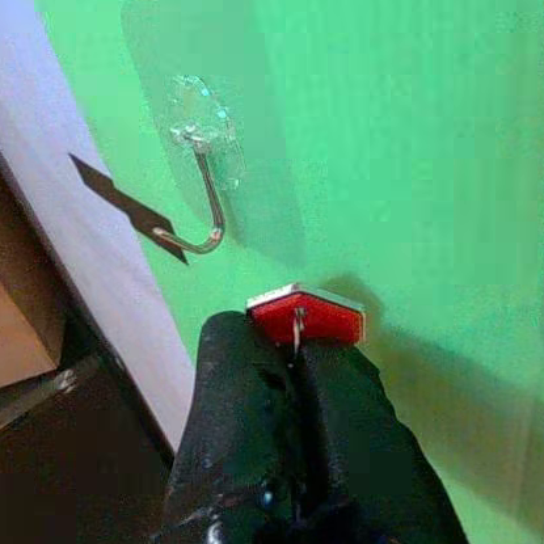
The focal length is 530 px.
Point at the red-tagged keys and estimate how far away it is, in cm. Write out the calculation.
Location: (306, 317)
Opposite edges: (251, 315), (363, 315)
Size in pixels = 363 - 251 = 112 px
Actual size ≈ 2.1 cm
Distance from the camera = focal length * actual size / size in pixels = 530 * 2.1 / 112 = 9.9 cm
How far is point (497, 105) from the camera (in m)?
0.060
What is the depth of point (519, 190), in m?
0.063
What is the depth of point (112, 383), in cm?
58.3
